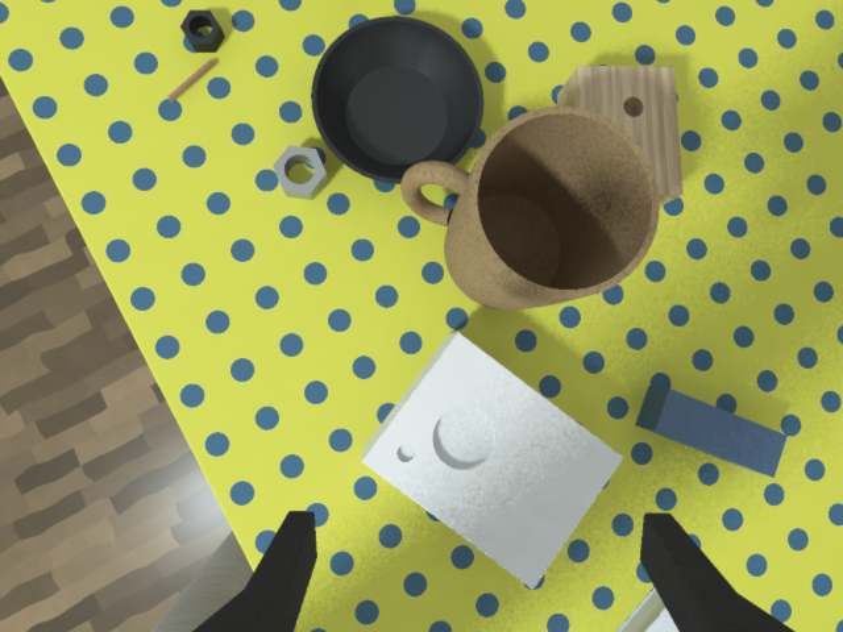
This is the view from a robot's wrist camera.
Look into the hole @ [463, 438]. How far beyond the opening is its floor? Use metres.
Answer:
0.005
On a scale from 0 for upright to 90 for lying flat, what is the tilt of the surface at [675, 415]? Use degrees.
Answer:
90
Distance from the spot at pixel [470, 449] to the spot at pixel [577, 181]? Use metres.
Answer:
0.147
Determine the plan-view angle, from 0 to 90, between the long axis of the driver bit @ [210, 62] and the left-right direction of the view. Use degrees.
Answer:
45
